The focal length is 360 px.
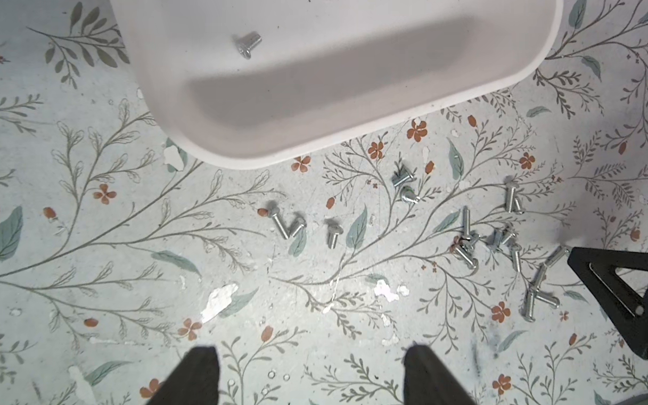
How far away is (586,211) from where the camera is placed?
31.6cm

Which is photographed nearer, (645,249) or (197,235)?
(197,235)

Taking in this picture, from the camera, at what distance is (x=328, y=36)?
0.767ft

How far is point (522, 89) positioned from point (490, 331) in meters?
0.190

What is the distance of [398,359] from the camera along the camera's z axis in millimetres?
301

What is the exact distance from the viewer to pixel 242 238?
252mm

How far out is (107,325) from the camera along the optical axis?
24.3 centimetres

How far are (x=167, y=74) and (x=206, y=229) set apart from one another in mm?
97

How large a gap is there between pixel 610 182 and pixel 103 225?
0.402 metres

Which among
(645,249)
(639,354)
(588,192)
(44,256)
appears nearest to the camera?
(44,256)

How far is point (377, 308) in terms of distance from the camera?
0.944ft

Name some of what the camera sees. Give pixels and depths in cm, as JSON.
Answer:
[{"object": "desktop", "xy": [24, 298], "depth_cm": 22.8}]

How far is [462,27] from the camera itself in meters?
0.255

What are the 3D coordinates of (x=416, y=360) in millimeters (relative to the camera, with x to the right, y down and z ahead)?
(20, 32, 83)

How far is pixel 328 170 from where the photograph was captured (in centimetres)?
25.6

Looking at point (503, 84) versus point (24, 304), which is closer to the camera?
point (503, 84)

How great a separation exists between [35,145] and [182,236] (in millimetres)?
100

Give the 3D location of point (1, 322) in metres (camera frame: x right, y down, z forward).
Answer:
(-0.200, 0.069, 0.228)
